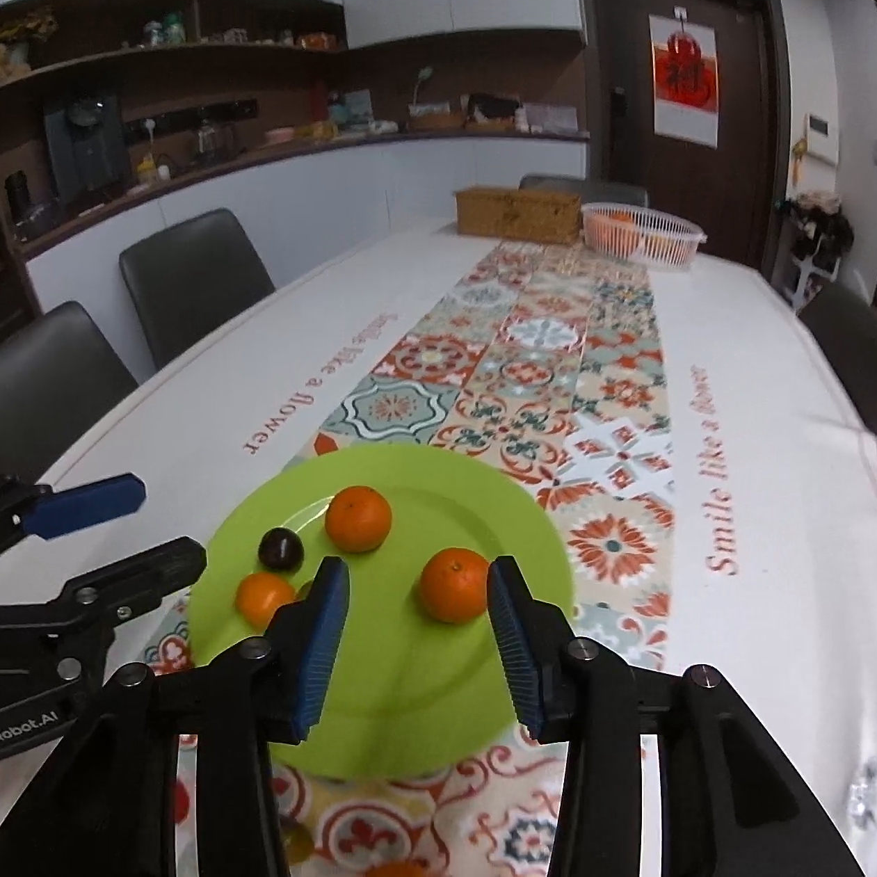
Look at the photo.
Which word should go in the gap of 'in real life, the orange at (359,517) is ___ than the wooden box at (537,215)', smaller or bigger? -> smaller
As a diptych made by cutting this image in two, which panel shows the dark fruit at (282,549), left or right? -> left
